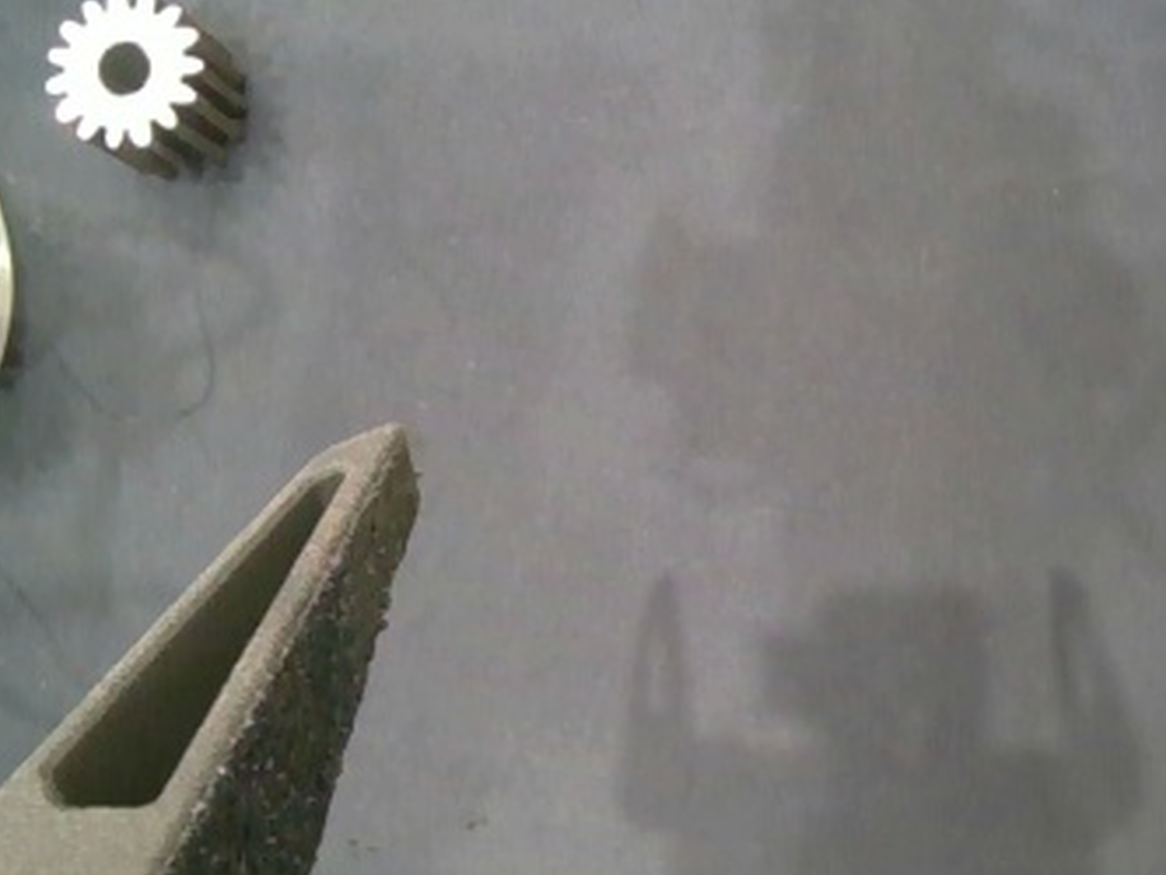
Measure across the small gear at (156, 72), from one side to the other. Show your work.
Actual span ≈ 3.9 cm
Opposite edges: (113, 151), (185, 19)
Span in the image = √((185 - 113)² + (151 - 19)²) = 150 px
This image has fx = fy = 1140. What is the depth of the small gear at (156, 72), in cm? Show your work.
Depth = focal length × actual span / span in the image = 1140 × 3.9 / 150 = 29.6 cm
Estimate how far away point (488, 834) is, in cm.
30.1
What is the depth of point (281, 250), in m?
0.316
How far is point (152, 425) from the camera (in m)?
0.315
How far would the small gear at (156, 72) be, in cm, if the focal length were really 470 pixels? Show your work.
Depth = focal length × actual span / span in the image = 470 × 3.9 / 150 = 12.2 cm
